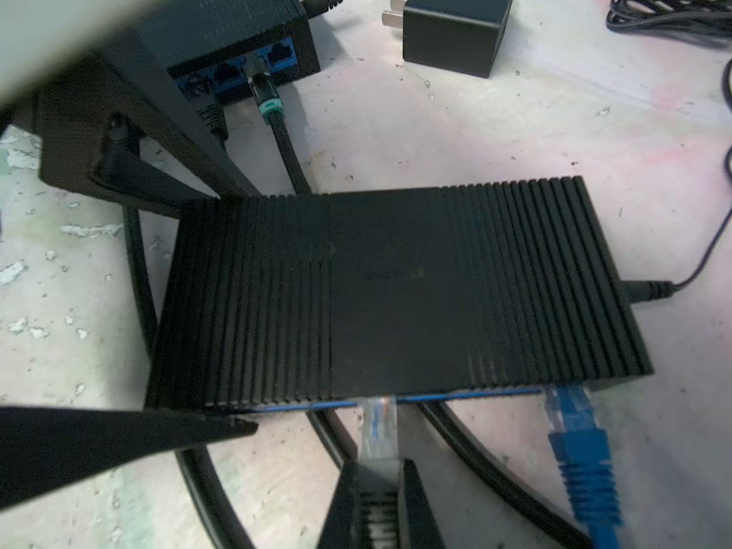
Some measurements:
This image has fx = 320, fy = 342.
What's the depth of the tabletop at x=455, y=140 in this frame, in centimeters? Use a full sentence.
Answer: Seen from the camera, the tabletop at x=455, y=140 lies at a depth of 16.3 centimeters.
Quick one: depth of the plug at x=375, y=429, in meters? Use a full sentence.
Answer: The plug at x=375, y=429 has a depth from the camera of 0.091 meters.
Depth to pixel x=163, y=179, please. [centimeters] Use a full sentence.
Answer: Pixel x=163, y=179 sits 12.5 centimeters from the camera.
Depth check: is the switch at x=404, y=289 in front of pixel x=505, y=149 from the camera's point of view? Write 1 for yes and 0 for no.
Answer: 1
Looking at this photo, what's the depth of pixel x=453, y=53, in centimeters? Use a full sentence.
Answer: The z-distance from the camera to pixel x=453, y=53 is 17.4 centimeters.
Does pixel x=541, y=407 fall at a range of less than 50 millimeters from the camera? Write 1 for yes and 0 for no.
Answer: 0
